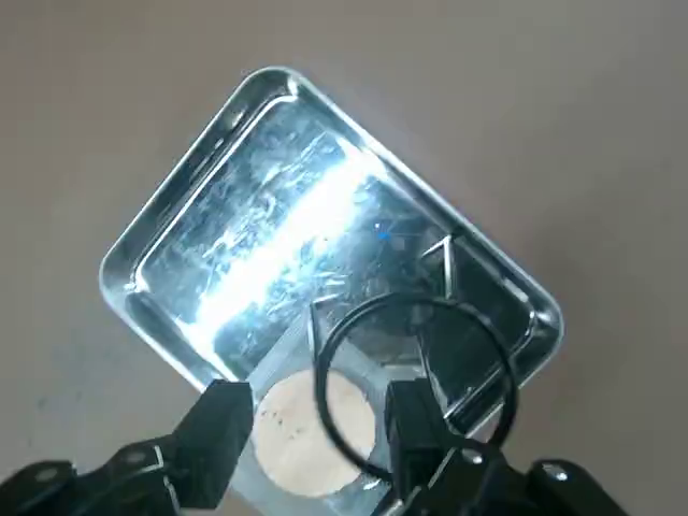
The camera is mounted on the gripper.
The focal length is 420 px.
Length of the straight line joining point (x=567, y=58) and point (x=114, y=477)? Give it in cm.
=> 31.6 cm.
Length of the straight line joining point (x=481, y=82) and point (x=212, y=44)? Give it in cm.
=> 18.7 cm.
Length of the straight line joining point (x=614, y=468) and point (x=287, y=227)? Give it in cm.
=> 28.0 cm.
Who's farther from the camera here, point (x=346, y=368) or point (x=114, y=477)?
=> Point (x=346, y=368).
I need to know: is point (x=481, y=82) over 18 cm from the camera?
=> Yep.
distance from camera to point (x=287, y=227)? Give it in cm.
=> 29.4 cm.
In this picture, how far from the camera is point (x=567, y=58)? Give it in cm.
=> 26.6 cm.
